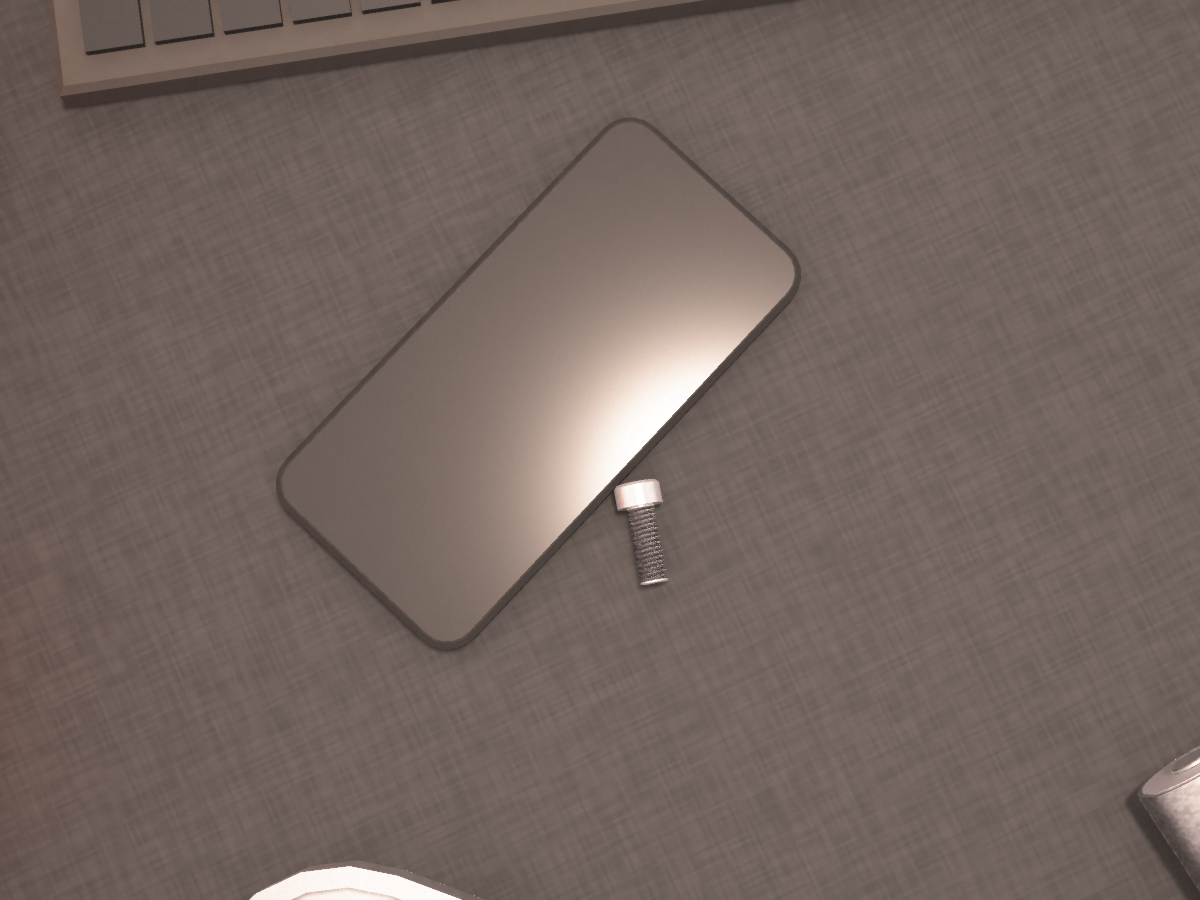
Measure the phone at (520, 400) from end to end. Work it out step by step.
Actual span: about 14.5 cm
Opposite edges: (355, 575), (722, 189)
Span in pixels = sqrt((722 - 355)^2 + (575 - 189)^2) = 533 px
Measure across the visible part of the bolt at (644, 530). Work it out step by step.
Actual span: about 2.8 cm
Opposite edges: (635, 481), (654, 582)
Span in pixels = sqrt((654 - 635)^2 + (582 - 481)^2) = 103 px
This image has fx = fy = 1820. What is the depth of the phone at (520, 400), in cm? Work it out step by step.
Depth = focal length * actual span / span in pixels = 1820 * 14.5 / 533 = 49.5 cm
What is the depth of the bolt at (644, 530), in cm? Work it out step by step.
Depth = focal length * actual span / span in pixels = 1820 * 2.8 / 103 = 49.5 cm
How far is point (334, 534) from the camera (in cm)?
48.7
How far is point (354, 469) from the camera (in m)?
0.490
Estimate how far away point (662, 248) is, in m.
0.496
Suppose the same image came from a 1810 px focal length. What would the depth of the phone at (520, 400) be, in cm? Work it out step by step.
Depth = focal length * actual span / span in pixels = 1810 * 14.5 / 533 = 49.2 cm
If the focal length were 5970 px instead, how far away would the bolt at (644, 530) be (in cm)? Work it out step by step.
Depth = focal length * actual span / span in pixels = 5970 * 2.8 / 103 = 162.3 cm
